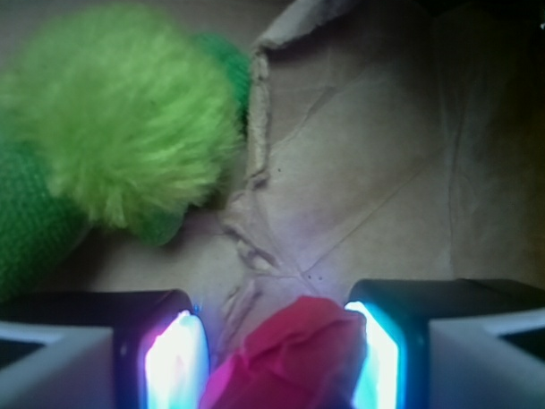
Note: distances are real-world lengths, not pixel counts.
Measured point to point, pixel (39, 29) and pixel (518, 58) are 5 inches apart.
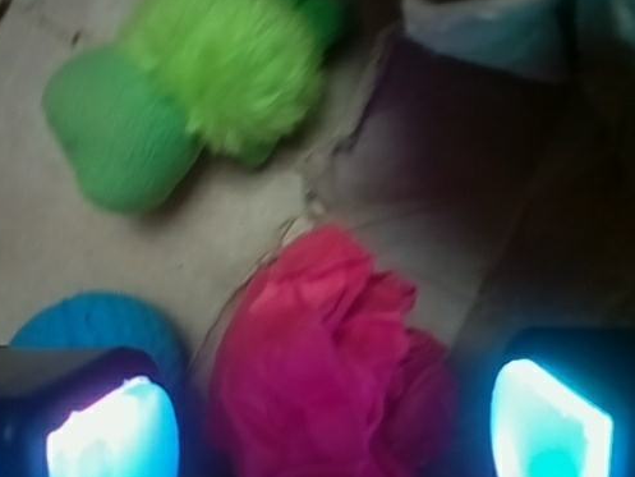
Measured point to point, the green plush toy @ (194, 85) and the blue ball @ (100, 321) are 2 inches apart.
